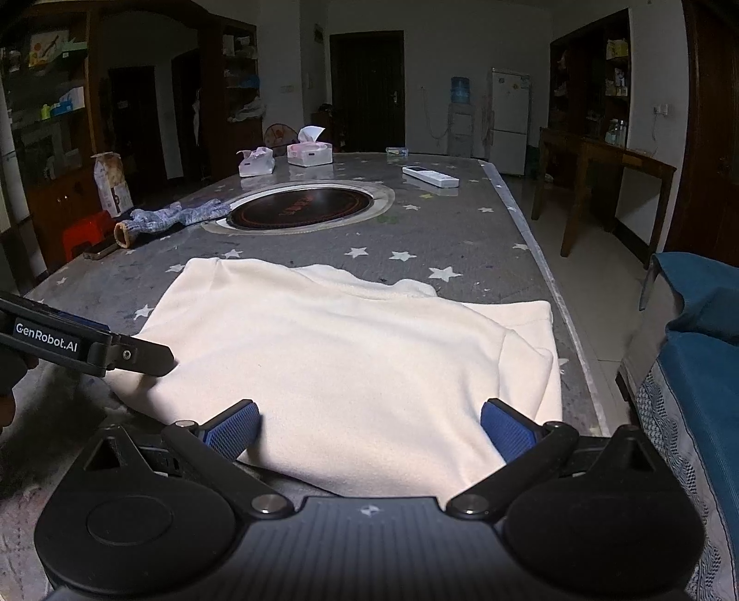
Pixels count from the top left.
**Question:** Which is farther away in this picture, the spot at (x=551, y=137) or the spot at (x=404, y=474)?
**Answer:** the spot at (x=551, y=137)

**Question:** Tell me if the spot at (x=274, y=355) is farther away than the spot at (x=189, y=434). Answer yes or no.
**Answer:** yes

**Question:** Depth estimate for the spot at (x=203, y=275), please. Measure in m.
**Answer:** 0.229 m

